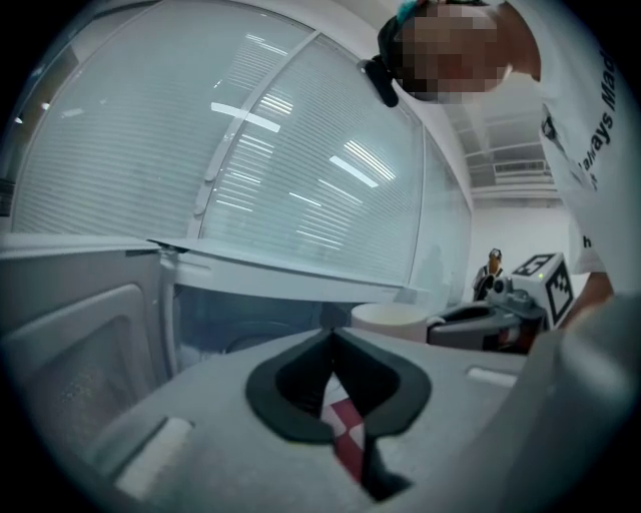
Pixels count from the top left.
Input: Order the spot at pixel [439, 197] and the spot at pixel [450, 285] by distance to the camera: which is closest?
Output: The spot at pixel [439, 197]
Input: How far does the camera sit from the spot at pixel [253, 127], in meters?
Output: About 0.406 metres
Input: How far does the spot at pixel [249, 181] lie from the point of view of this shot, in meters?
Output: About 0.432 metres
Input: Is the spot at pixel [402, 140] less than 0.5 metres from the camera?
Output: No
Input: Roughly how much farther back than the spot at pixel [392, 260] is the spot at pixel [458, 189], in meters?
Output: About 0.755 metres
